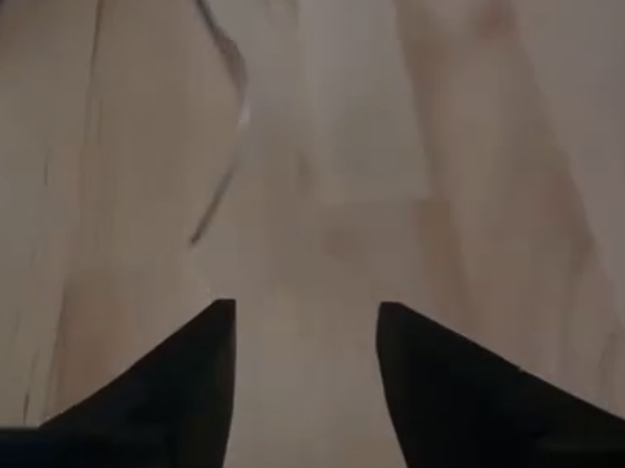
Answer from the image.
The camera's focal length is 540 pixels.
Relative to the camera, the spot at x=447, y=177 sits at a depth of 20.4 cm.
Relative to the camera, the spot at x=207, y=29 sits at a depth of 23.5 cm.
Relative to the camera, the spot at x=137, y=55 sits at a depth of 22.8 cm.
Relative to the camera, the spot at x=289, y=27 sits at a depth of 23.6 cm.
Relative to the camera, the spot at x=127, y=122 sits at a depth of 21.2 cm.
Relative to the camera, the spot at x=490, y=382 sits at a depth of 7.3 cm.
